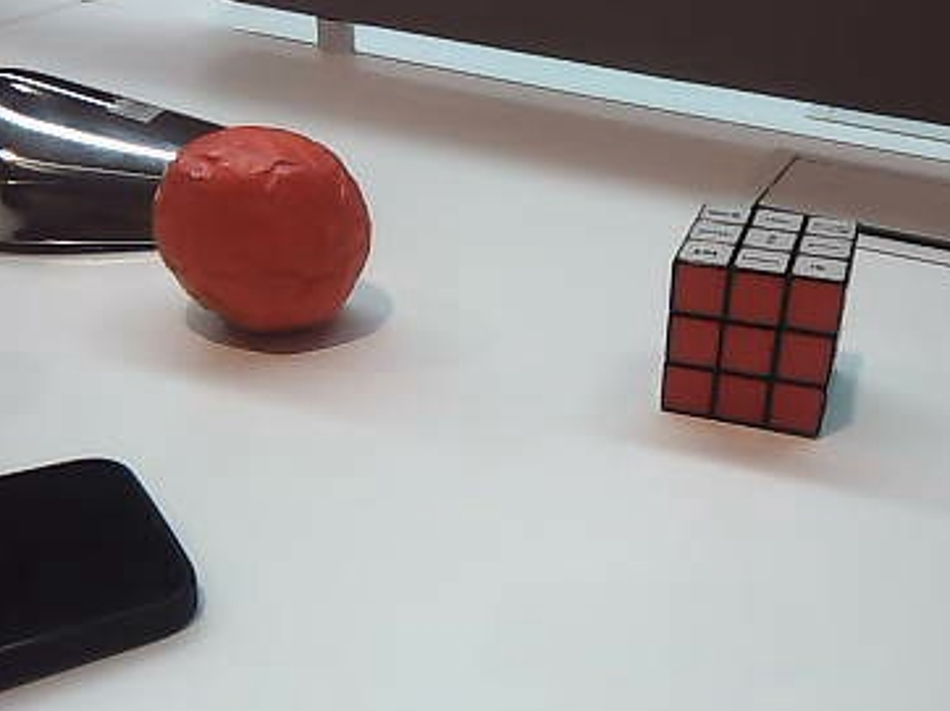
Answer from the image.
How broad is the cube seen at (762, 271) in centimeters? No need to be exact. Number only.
6
